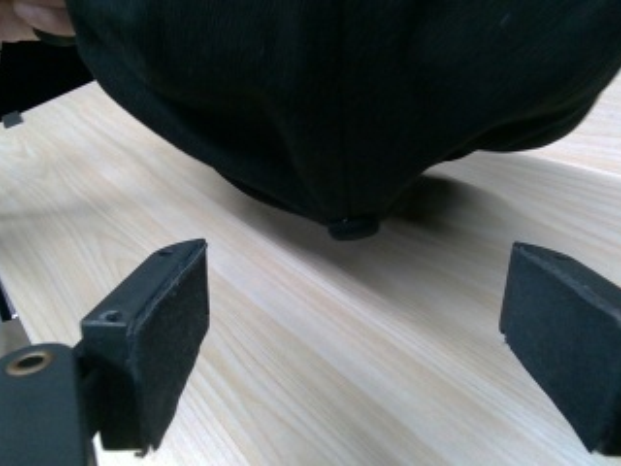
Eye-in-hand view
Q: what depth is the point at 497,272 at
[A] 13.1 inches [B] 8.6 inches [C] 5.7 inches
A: [B]
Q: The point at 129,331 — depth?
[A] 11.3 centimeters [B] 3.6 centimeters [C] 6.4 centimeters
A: [C]
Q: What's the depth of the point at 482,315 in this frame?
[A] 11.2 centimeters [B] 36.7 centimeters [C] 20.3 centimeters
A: [C]
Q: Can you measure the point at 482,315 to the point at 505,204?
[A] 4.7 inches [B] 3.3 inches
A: [B]
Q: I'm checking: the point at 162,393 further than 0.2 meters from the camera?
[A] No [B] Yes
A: [A]
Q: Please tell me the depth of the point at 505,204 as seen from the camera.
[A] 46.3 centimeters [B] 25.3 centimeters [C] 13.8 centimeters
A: [B]
